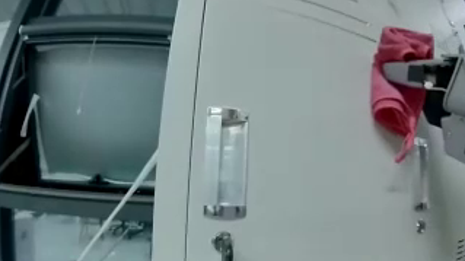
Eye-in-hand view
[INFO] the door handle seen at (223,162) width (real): 4 cm.
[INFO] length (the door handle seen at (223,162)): 11 cm.
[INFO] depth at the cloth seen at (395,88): 23 cm.
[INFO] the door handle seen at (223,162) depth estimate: 21 cm.
